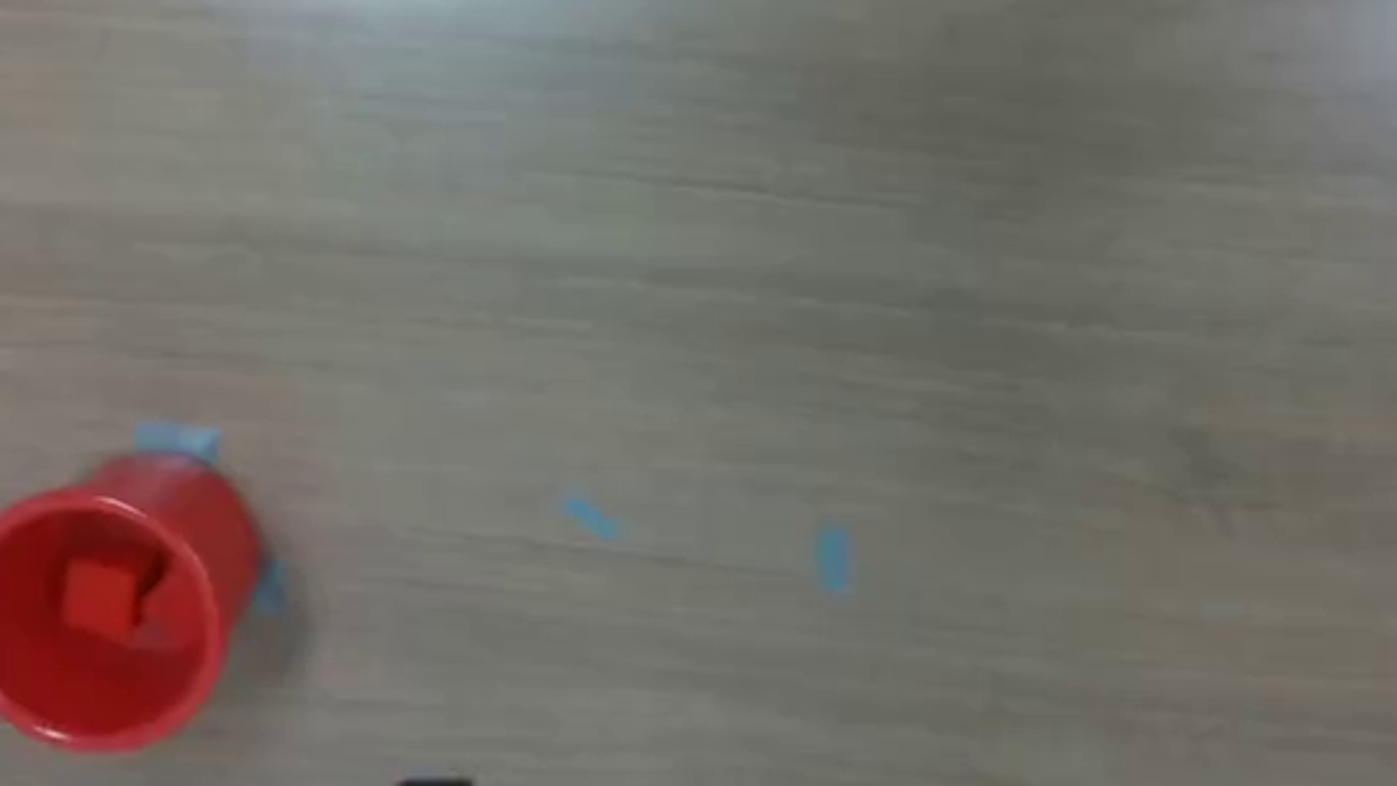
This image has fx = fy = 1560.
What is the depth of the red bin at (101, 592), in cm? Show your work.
Physical size ≈ 9.4 cm
Edges: (59, 488), (170, 731)
Apparent size = √((170 − 59)² + (731 − 488)²) = 267 px
Depth = focal length × physical size / apparent size = 1560 × 9.4 / 267 = 54.9 cm
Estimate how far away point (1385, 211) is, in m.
0.548
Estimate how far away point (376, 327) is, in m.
0.585
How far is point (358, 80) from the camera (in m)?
0.567
